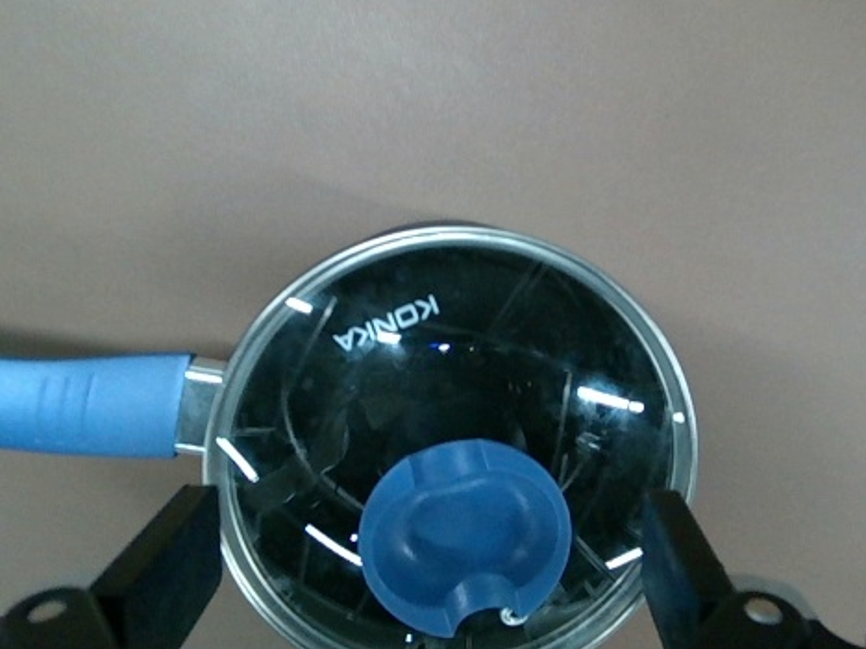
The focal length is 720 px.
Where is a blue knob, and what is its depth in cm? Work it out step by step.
Position in the image: (467, 535)
Edges: (360, 558), (568, 515)
Span in the image = √((568 − 360)² + (558 − 515)²) = 212 px
Actual span ≈ 6.0 cm
Distance from the camera = focal length × actual span ÷ span in the image = 720 × 6.0 ÷ 212 = 20.4 cm
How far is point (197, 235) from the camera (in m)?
0.32
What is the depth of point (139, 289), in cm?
32.0
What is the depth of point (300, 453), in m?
0.25
